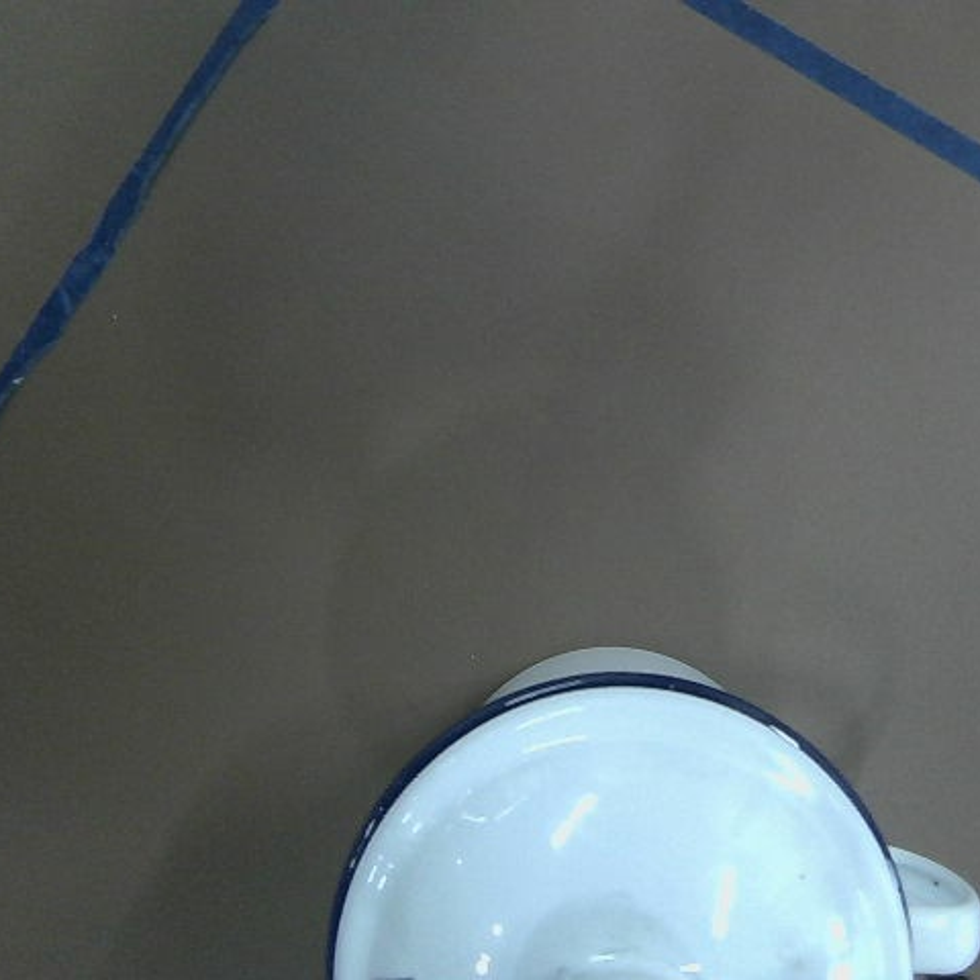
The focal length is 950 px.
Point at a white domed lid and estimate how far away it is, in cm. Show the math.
Position in the image: (627, 876)
Edges: (368, 826), (872, 826)
Apparent size = 872 − 368 = 504 px
Real size ≈ 9.4 cm
Distance from the camera = focal length × real size / apparent size = 950 × 9.4 / 504 = 17.7 cm
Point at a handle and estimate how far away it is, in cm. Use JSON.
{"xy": [946, 913], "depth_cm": 21.7}
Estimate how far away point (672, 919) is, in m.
0.169
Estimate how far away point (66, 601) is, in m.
0.277
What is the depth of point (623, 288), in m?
0.281
